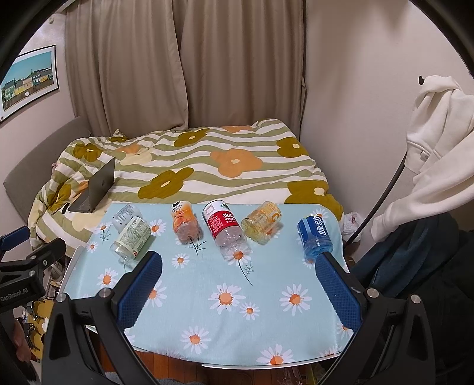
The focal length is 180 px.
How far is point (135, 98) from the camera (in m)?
1.237
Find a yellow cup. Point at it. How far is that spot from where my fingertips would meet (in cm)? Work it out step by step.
Where the fingertips would meet: pixel (238, 251), depth ≈ 12.9 cm
Yellow cup: pixel (262, 222), depth ≈ 38.9 cm
Ahead = object depth - fingertip depth = 38.9 - 12.9 = 26.0 cm
Right of the fingertips ≈ 5.4 cm
Down from the fingertips ≈ 0.8 cm
Distance = sqrt(ahead^2 + right^2 + down^2) = sqrt(26.0^2 + 5.4^2 + 0.8^2) = 26.6 cm
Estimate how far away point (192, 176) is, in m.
0.860
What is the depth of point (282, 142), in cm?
114.2
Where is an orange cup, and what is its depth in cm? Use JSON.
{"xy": [185, 223], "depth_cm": 38.4}
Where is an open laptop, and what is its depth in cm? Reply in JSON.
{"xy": [95, 189], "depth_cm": 73.0}
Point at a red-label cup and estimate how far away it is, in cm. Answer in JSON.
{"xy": [224, 226], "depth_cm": 37.2}
